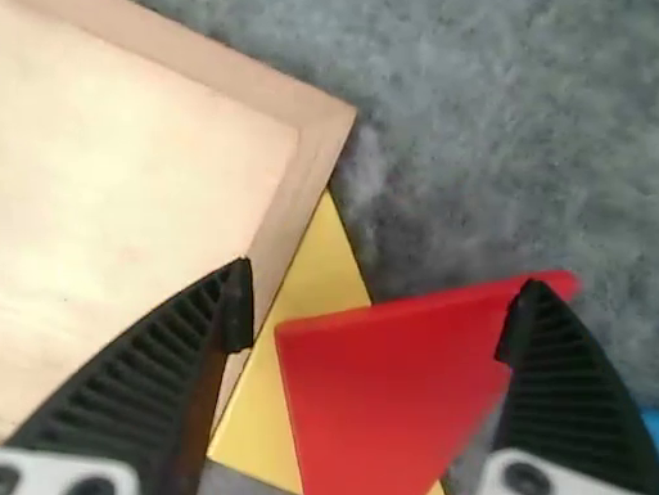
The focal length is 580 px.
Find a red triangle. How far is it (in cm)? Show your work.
Pixel: (391, 383)
Endpoints: (423, 298), (454, 457)
Apparent span = √((454 - 423)² + (457 - 298)²) = 162 px
Real span ≈ 4.4 cm
Depth = focal length × real span / apparent span = 580 × 4.4 / 162 = 15.8 cm
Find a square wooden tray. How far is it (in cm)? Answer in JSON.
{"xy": [80, 154], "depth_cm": 16.0}
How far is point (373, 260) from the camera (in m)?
0.16
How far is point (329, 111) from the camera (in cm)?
14.9
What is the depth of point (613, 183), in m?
0.16
